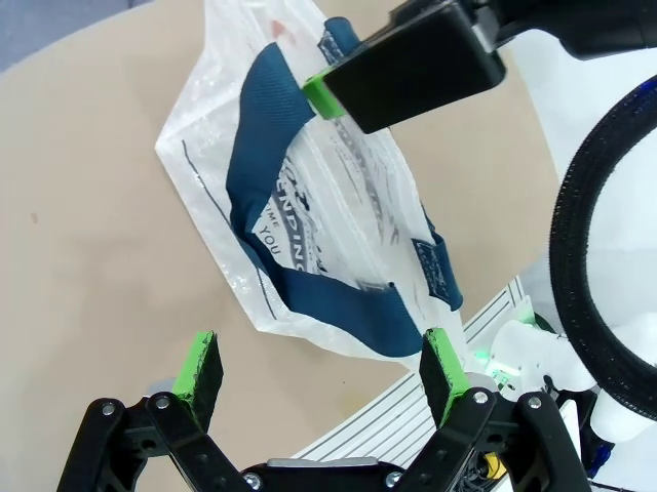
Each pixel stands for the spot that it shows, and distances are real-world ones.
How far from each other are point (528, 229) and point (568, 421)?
0.64 meters

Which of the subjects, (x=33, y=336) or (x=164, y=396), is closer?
(x=164, y=396)

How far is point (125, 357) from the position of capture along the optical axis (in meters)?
0.35

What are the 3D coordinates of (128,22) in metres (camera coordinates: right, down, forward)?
(-0.239, -0.275, 0.341)

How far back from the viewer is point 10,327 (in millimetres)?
297

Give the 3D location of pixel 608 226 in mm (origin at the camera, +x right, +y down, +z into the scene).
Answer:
(947, -84, 1007)

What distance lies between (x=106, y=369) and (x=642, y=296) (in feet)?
5.06

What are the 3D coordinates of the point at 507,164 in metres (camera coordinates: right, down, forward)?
(0.311, -0.150, 0.584)

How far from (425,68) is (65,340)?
1.367ft

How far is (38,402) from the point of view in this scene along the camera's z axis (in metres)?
0.31

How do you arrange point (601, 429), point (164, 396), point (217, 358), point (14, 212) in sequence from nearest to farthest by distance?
point (164, 396) < point (217, 358) < point (14, 212) < point (601, 429)

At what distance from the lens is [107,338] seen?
34.7 centimetres

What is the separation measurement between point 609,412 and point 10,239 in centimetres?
86.4

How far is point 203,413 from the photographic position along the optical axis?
11.0 centimetres

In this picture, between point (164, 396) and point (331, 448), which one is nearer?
point (164, 396)

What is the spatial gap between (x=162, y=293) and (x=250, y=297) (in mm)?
100

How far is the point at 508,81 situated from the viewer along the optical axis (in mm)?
593

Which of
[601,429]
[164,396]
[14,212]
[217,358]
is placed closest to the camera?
[164,396]

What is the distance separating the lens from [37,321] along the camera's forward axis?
12.31 inches

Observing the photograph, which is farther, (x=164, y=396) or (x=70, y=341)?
(x=70, y=341)

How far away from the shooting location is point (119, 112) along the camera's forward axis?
347 millimetres

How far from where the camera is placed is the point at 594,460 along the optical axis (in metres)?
1.16

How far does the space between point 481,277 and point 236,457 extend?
44.6 cm
